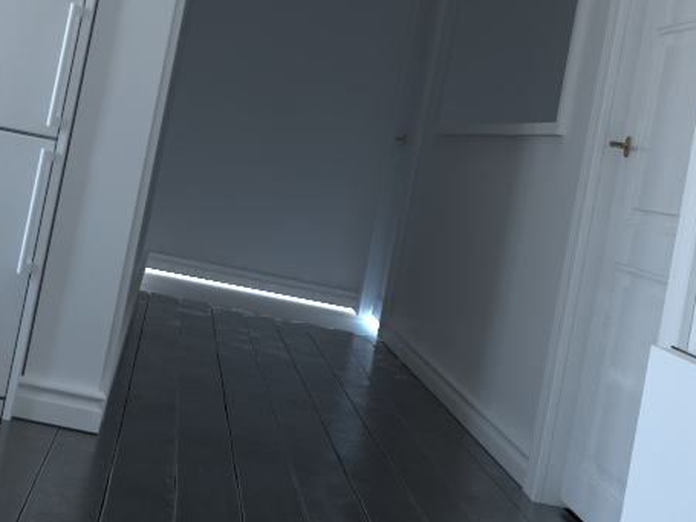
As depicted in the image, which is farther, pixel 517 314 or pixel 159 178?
pixel 159 178

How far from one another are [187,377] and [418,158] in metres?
2.77

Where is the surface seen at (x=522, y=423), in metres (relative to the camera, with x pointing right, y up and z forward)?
(0.57, -0.53, 4.75)

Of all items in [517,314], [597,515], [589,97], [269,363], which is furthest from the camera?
[269,363]

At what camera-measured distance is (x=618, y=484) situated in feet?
13.0

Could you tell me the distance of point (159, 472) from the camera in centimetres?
371

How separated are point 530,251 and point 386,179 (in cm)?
357

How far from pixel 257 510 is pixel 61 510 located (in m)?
0.58

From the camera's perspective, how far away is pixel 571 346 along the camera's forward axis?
438 cm

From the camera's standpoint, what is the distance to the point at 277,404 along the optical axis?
5.04 metres

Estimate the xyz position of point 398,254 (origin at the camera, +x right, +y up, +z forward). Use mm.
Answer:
(272, 41, 7600)

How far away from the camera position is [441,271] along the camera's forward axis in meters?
6.46

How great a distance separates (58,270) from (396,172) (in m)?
4.77

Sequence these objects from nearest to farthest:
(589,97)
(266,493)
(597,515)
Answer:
(266,493) < (597,515) < (589,97)

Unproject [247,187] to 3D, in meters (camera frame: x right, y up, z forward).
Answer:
(-0.65, 0.47, 8.77)

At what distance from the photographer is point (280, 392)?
531cm

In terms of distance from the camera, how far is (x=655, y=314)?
386 centimetres

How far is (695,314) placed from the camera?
345 cm

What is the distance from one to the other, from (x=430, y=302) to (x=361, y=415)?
146 cm

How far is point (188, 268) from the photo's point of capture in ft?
28.7

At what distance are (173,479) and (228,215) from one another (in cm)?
520

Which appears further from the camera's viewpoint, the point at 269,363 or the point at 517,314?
the point at 269,363

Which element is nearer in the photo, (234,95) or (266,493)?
(266,493)
